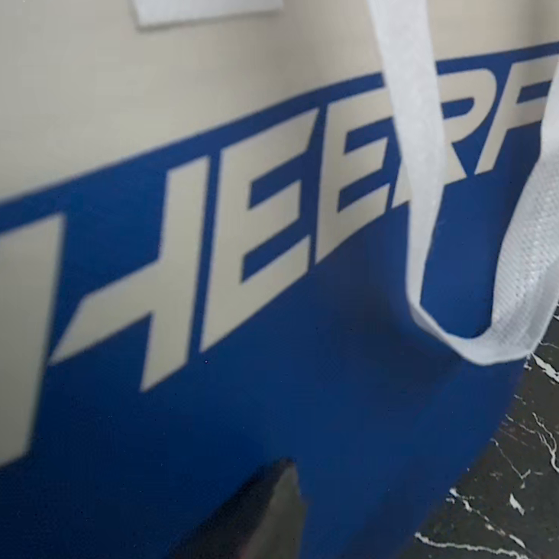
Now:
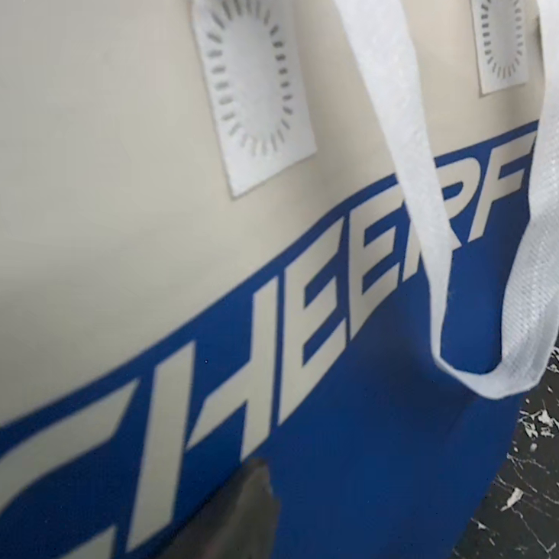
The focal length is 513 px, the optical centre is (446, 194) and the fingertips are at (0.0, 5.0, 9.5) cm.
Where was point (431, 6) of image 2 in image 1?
out of view
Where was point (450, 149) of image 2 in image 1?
[459, 53]
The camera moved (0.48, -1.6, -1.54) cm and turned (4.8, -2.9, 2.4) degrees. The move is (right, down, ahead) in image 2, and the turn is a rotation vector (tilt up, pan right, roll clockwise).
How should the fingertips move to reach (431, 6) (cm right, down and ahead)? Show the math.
In image 1: out of view, so can't triangulate
Depth by eye ≈ 12.0 cm
Right of the camera ≈ -0.4 cm
Down from the camera ≈ -4.1 cm
From the fingertips = (right, down, depth) - fingertips = (-0.4, -4.1, 12.0) - (0.0, 5.0, 9.5) = (-0.4, -9.1, 2.5) cm
Between the fingers? no
